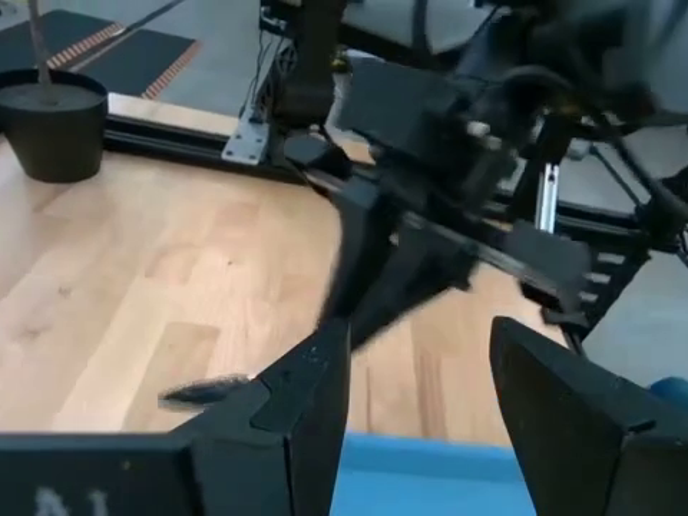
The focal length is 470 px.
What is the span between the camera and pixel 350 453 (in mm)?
358

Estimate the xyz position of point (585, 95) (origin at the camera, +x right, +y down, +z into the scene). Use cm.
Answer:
(10.6, -7.2, 19.6)

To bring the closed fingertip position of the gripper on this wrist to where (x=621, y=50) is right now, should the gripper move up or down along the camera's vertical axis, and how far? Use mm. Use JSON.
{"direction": "up", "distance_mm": 103}

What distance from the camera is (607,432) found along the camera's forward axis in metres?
0.06

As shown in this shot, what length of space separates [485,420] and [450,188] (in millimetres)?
277

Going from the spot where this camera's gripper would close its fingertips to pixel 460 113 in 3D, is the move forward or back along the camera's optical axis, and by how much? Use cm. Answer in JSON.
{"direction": "forward", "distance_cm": 7.9}

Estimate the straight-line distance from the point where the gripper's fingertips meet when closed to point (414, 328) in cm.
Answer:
39.0

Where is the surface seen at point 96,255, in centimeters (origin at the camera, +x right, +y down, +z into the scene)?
(-25.3, -0.2, 49.7)

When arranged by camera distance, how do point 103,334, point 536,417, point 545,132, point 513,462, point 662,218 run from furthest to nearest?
point 662,218
point 545,132
point 103,334
point 513,462
point 536,417

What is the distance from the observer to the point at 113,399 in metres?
0.38

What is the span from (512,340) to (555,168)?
62.9 centimetres

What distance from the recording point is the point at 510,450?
37.3 cm

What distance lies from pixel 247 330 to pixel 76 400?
146mm

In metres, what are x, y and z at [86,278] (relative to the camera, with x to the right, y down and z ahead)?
(-0.249, 0.020, 0.469)

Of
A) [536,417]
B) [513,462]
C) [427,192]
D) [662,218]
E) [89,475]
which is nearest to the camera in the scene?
[89,475]

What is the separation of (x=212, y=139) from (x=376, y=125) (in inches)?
21.31

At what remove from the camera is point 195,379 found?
0.40 m

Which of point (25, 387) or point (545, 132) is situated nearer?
point (25, 387)

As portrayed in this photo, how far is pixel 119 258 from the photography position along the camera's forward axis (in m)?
0.50

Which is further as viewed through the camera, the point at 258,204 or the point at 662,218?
the point at 662,218

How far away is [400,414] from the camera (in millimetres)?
405

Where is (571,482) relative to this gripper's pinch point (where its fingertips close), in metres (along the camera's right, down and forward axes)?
(0.016, 0.014, -0.041)

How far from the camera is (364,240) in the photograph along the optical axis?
0.25 meters

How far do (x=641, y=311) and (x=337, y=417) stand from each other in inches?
94.63

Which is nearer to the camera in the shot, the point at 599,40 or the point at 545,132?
the point at 599,40

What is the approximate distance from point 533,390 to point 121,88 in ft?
10.12

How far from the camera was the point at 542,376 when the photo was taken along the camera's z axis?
7.5cm
